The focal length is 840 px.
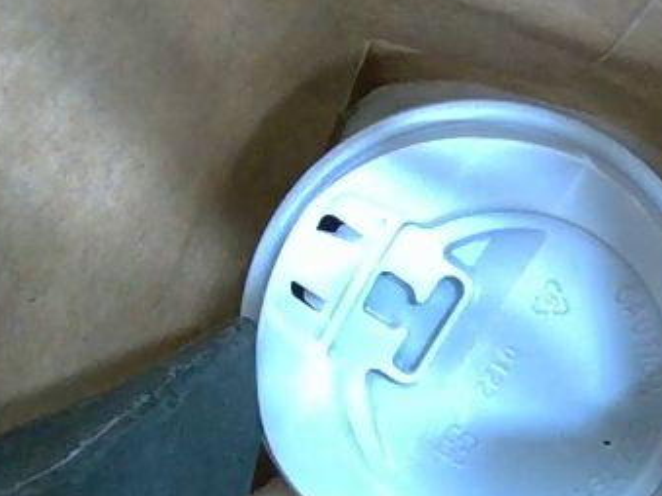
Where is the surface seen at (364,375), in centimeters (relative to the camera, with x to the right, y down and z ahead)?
(0.6, 2.1, 14.2)

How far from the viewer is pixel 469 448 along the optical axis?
141 millimetres

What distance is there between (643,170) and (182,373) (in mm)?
78

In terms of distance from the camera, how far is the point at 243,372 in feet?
0.463

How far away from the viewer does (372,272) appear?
142 millimetres

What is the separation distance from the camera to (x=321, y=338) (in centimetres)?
14.4

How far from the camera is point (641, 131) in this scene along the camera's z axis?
0.179 m

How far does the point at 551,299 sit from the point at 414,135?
3.6cm

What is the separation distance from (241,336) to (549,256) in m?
0.052

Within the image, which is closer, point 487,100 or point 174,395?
point 174,395

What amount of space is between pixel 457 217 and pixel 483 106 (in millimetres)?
19

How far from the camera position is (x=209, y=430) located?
0.415 ft

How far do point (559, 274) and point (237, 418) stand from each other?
0.057m

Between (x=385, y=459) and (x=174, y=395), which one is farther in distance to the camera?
(x=385, y=459)

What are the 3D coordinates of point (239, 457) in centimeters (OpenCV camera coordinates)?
(-1.4, 3.3, 13.9)

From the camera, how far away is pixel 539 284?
0.137 meters

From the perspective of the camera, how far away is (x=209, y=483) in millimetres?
126

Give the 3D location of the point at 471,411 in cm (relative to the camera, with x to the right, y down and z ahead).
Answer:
(2.4, 2.8, 14.0)

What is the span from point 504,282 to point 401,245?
0.018 meters

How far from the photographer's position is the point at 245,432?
14.1 cm

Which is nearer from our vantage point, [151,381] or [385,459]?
[151,381]
